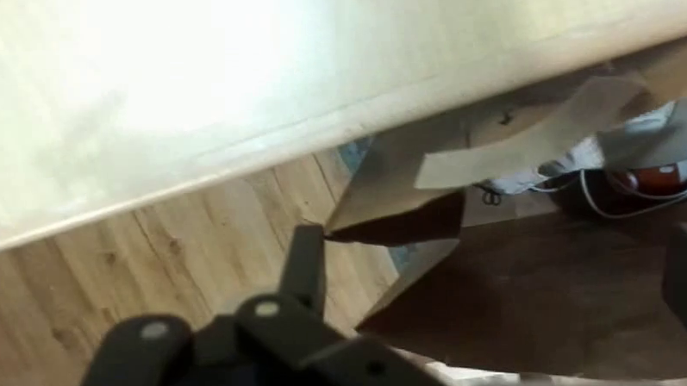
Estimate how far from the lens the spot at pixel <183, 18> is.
428 mm
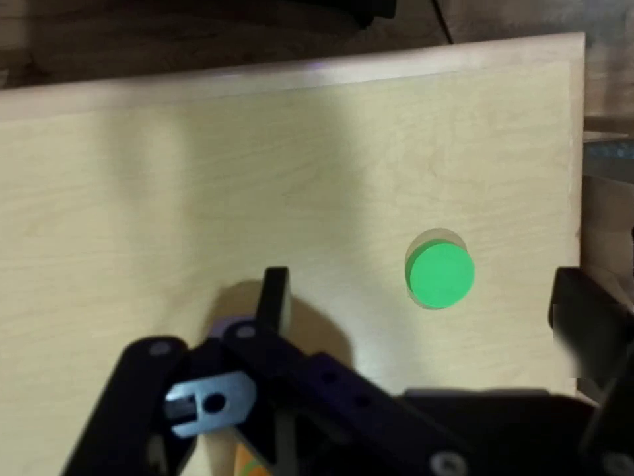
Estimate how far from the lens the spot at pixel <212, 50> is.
1163 mm
